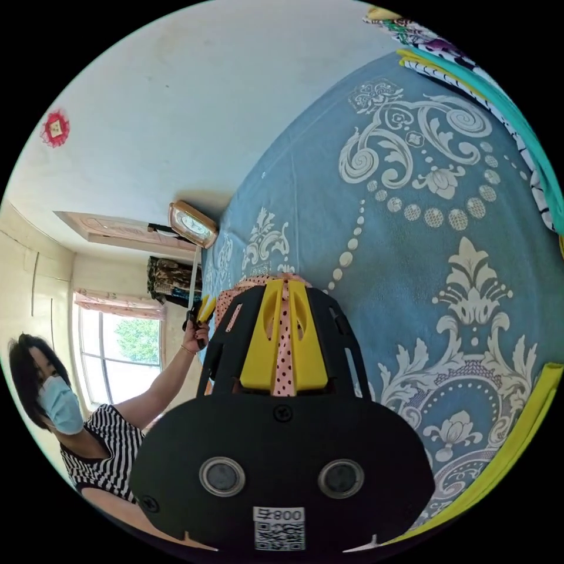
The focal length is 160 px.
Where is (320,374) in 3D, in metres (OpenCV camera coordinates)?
(0.015, 0.037, 0.063)

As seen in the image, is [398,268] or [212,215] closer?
[398,268]

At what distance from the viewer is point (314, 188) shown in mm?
320

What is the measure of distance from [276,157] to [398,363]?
0.672 meters

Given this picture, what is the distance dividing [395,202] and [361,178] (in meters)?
0.085

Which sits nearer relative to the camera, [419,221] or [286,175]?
[419,221]

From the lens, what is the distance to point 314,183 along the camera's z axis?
320 mm

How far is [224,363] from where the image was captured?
64 millimetres

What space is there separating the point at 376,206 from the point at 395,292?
0.127 meters

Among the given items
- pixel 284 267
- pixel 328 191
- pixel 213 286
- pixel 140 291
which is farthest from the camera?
pixel 140 291

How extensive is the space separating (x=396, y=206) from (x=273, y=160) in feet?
1.730

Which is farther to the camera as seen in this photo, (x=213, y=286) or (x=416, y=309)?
(x=213, y=286)

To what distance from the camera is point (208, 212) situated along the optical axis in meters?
1.161

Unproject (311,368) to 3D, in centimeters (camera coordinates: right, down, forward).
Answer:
(1.2, 3.5, 6.6)

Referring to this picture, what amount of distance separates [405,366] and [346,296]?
12.7 centimetres

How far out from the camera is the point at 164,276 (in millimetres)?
2454

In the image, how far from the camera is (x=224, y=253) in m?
0.913

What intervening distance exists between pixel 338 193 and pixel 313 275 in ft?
0.528

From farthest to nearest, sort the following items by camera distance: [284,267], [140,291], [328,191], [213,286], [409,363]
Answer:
1. [140,291]
2. [213,286]
3. [284,267]
4. [328,191]
5. [409,363]

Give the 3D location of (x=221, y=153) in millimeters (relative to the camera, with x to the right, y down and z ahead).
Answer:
(-297, -639, 596)

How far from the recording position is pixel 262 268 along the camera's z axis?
48.8cm

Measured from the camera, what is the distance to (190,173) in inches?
28.12

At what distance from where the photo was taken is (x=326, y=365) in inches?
2.61
